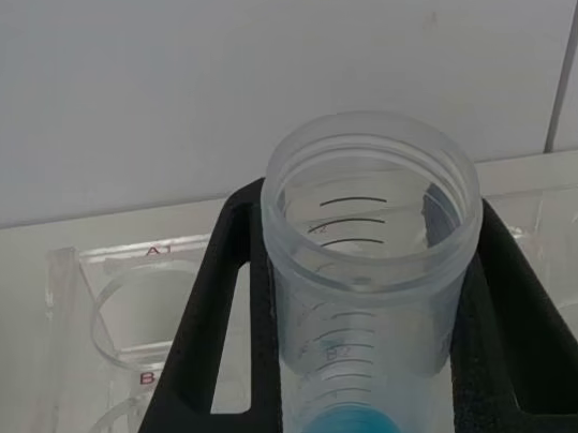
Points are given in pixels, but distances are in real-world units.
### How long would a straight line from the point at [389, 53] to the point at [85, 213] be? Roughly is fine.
0.14 meters

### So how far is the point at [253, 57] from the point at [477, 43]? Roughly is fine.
They're about 0.08 meters apart.

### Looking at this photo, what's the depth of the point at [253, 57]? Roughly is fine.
Somewhere near 0.24 meters.

